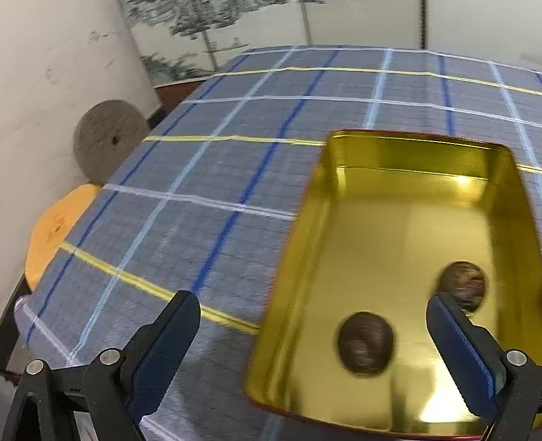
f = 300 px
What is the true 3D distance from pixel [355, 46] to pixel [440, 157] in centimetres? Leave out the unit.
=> 40.9
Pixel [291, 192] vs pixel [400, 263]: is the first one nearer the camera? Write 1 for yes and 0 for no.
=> 0
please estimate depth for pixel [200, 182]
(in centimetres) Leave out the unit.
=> 34.9
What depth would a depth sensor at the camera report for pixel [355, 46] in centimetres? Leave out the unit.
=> 52.4
